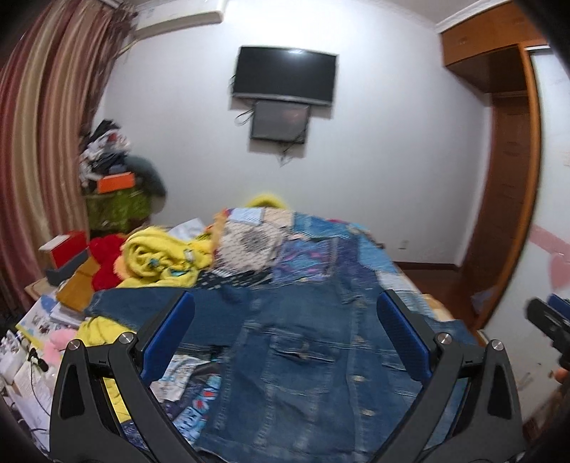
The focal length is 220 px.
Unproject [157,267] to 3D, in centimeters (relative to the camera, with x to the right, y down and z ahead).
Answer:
(-34.1, 10.2, 51.1)

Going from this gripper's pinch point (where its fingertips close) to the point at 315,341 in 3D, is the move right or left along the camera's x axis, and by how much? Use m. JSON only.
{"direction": "right", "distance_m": 0.060}

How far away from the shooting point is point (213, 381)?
31.8 centimetres

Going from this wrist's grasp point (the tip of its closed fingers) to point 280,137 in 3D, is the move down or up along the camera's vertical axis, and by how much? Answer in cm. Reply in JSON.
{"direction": "up", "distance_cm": 67.7}

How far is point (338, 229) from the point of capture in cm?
90.4

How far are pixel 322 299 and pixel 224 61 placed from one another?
173.0cm

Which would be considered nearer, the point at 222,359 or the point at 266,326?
the point at 222,359

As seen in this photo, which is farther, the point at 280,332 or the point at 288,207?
the point at 288,207

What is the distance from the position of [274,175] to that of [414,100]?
1362mm

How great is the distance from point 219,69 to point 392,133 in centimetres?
143.9

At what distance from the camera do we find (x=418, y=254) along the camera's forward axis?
73.87 inches

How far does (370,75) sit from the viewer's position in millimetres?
1298

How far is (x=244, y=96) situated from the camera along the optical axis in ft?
4.33

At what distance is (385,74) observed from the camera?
1285mm

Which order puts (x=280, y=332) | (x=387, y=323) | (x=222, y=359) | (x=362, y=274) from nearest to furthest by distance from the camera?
1. (x=387, y=323)
2. (x=222, y=359)
3. (x=280, y=332)
4. (x=362, y=274)

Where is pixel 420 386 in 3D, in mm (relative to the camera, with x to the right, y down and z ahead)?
(251, 290, 268)

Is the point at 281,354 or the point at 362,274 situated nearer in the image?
the point at 281,354

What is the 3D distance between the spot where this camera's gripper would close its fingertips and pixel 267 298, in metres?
0.37

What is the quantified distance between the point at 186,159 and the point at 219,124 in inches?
14.77

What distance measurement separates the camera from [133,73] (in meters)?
1.20

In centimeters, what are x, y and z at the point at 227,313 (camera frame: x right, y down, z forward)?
(-12.5, 18.4, 44.2)

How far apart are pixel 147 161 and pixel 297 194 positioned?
1192 mm

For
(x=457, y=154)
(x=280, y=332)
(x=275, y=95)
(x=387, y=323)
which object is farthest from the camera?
(x=457, y=154)

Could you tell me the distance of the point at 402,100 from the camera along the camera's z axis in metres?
1.36

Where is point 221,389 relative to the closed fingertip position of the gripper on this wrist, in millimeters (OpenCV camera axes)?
(-103, 225, 144)

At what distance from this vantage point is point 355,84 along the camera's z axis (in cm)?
133.3

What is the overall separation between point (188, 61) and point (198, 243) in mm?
1562
